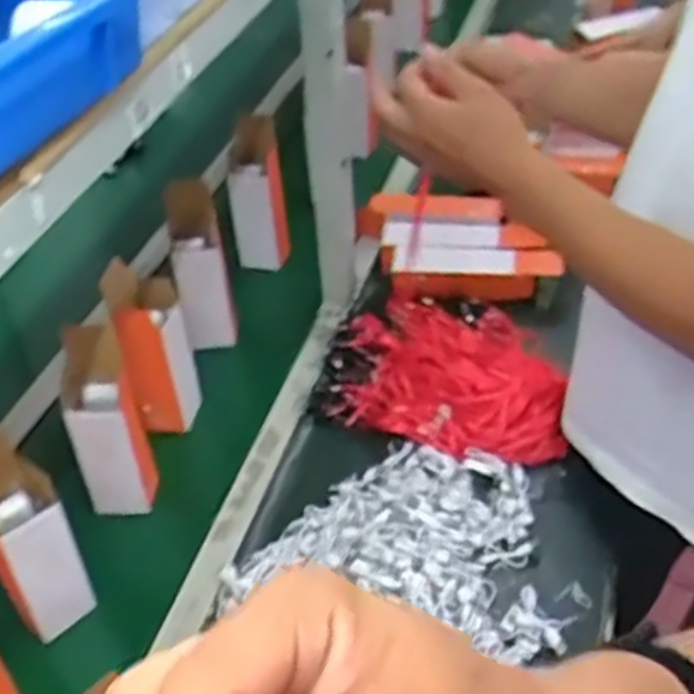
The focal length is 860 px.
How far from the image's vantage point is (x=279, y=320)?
141.7 centimetres

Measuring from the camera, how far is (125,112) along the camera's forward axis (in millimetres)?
696

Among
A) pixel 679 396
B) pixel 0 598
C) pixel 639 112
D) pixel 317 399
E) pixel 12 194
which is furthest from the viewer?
pixel 317 399

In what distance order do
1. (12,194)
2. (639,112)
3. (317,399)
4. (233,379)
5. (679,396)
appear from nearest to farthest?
(12,194) < (679,396) < (639,112) < (317,399) < (233,379)

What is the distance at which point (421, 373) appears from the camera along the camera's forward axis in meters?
1.182

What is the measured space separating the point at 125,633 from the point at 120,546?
0.330 feet

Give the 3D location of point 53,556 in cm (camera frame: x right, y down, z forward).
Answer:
(-29.4, 20.9, 86.5)

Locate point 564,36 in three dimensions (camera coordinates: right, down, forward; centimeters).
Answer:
(45.7, -65.3, 180.3)

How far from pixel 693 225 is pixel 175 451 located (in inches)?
28.92

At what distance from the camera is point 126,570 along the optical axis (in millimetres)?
1041

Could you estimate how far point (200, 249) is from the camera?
1.181m

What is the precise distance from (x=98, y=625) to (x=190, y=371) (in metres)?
0.337

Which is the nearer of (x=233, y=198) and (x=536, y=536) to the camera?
(x=536, y=536)

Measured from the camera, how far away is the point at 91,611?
3.159 ft

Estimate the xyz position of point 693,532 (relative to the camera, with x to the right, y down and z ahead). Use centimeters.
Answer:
(33.8, 18.1, 85.5)

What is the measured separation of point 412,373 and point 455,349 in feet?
0.224

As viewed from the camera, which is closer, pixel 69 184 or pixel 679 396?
pixel 69 184

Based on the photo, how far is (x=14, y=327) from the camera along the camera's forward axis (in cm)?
180.2

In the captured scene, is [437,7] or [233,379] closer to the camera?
[233,379]

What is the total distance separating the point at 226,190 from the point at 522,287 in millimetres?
482

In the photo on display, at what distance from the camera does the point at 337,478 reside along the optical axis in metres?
1.093

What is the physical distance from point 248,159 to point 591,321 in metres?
0.718

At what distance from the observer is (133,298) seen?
3.393 feet
